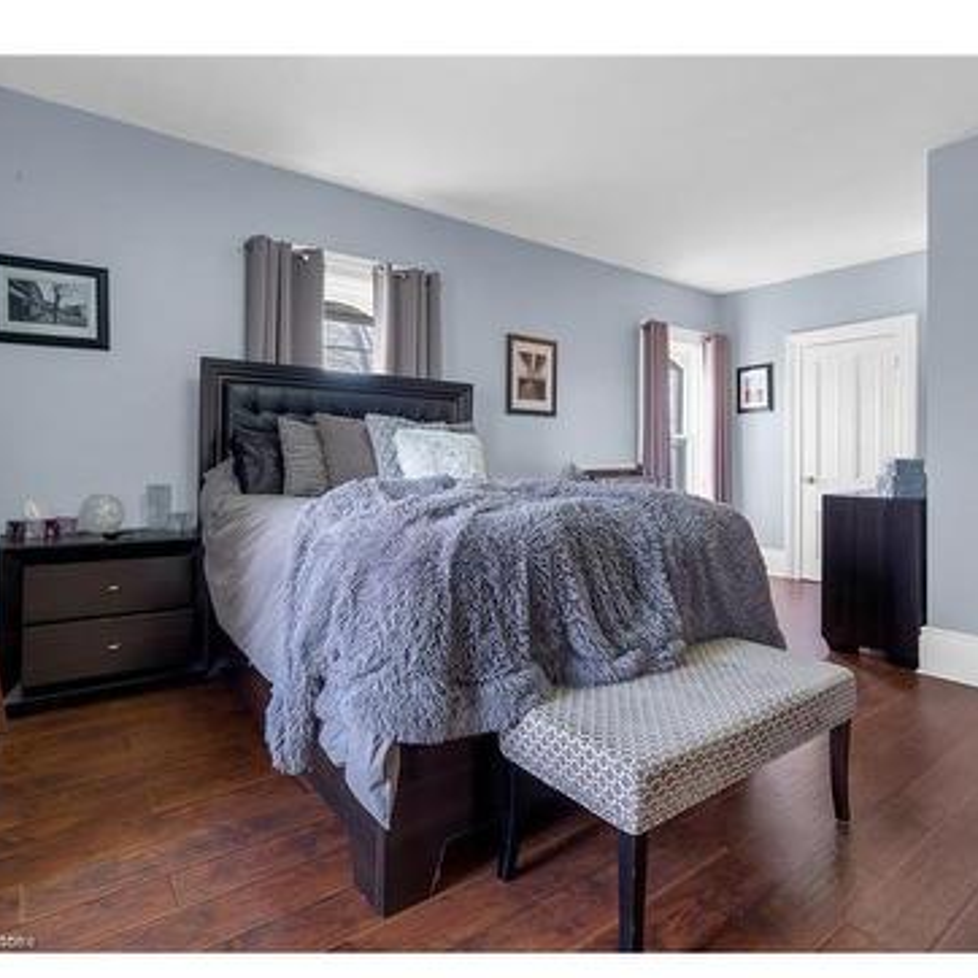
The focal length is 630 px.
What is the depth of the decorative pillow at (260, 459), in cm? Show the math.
Edge pixels: (256, 426), (256, 494)
Physical size ≈ 31.7 cm
Size in the image = 494 - 426 = 68 px
Distance = focal length × physical size / size in the image = 630 × 31.7 / 68 = 293.7 cm
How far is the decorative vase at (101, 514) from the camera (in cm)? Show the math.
Edge pixels: (77, 515), (125, 515)
Physical size ≈ 20.1 cm
Size in the image = 125 - 77 = 48 px
Distance = focal length × physical size / size in the image = 630 × 20.1 / 48 = 263.8 cm
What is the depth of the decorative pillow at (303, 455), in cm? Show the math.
Edge pixels: (299, 417), (307, 497)
Physical size ≈ 37.2 cm
Size in the image = √((307 - 299)² + (497 - 417)²) = 80 px
Distance = focal length × physical size / size in the image = 630 × 37.2 / 80 = 292.9 cm
